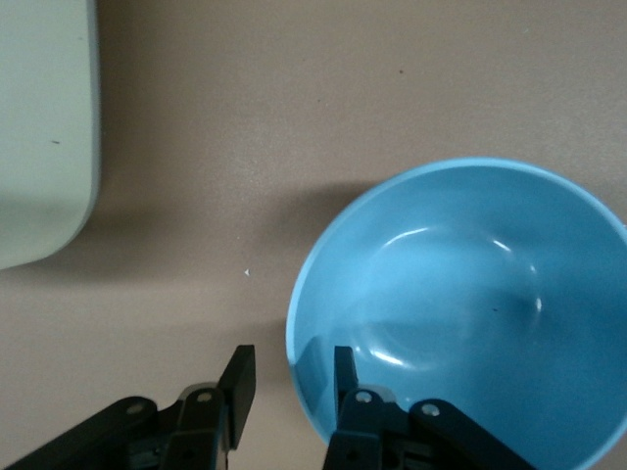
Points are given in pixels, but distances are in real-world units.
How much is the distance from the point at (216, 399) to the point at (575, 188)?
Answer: Around 141 mm.
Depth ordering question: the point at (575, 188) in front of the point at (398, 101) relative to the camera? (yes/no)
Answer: yes
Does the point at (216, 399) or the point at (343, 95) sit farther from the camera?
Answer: The farther one is the point at (343, 95).
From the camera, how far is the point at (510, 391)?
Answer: The camera is 173 mm from the point at (510, 391).
